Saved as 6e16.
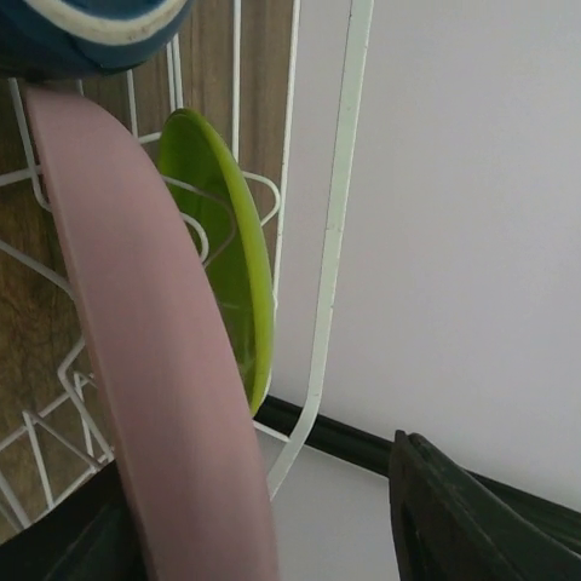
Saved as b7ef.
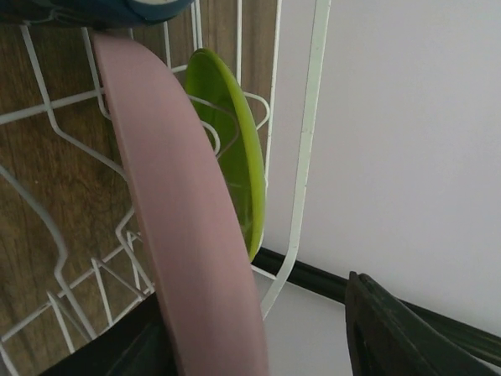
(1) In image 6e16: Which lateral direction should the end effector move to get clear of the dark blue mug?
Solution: Right
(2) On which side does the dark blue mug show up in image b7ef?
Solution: Left
